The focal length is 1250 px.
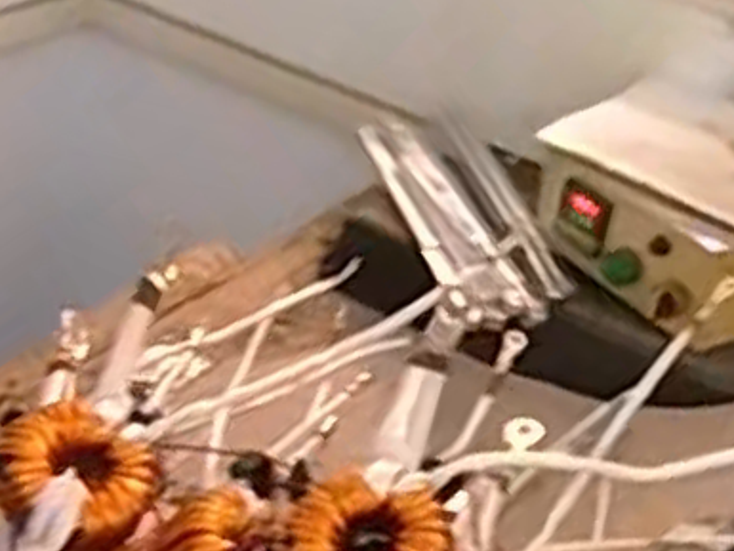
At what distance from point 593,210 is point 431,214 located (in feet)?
0.436

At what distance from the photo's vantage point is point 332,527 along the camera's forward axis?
61.5 centimetres

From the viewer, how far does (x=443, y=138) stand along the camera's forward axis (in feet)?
3.965

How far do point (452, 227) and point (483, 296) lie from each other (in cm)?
11.0

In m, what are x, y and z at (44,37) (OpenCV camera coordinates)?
(-0.368, -0.271, 1.418)

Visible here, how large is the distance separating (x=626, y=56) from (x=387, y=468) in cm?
61.3

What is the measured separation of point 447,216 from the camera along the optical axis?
1.035m

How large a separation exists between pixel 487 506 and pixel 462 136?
54.6 cm

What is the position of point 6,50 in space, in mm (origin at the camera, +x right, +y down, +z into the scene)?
(-404, -252, 1390)

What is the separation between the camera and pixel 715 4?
1.088 m

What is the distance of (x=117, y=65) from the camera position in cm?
143.3

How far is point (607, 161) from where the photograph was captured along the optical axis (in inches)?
38.08

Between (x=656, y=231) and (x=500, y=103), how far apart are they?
296mm

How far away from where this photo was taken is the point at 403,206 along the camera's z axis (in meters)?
1.052

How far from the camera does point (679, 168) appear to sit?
0.969 m

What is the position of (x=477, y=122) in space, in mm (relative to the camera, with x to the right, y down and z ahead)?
(103, -143, 1194)

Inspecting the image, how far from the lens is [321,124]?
1479mm

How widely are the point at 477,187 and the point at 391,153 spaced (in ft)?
0.352
